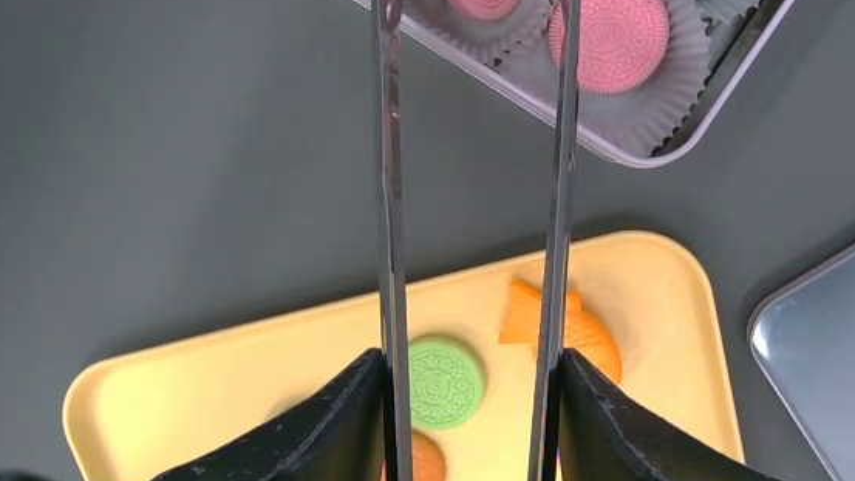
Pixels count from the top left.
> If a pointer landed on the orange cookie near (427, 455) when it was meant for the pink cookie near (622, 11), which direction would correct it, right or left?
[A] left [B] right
[B] right
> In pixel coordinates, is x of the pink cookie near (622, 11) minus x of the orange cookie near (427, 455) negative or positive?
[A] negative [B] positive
[B] positive
